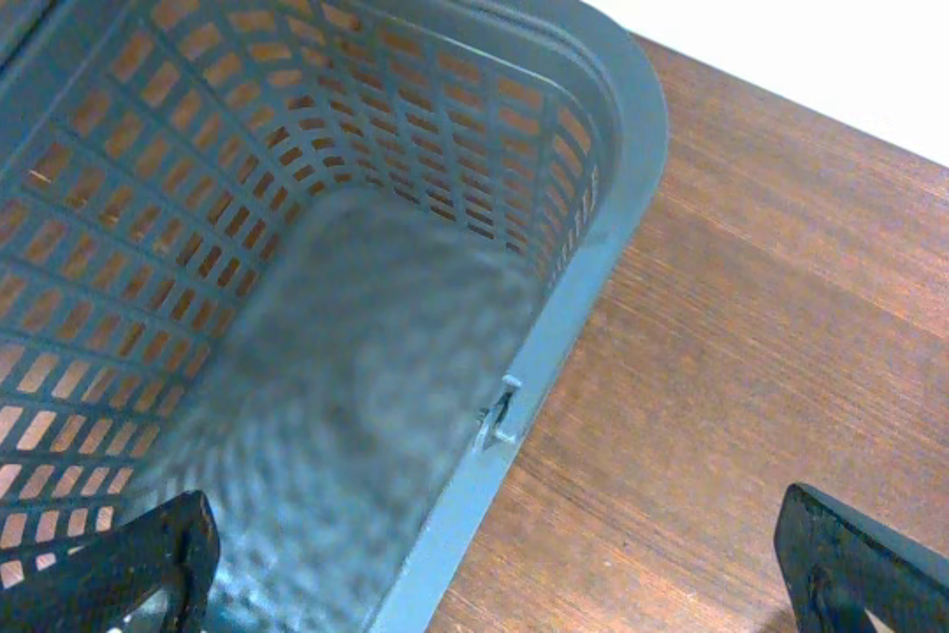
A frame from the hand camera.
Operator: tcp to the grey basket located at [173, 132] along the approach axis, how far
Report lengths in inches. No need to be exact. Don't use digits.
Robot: Ten inches.
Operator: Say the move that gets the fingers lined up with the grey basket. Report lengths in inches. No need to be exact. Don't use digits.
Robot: Seven inches left / one inch up.
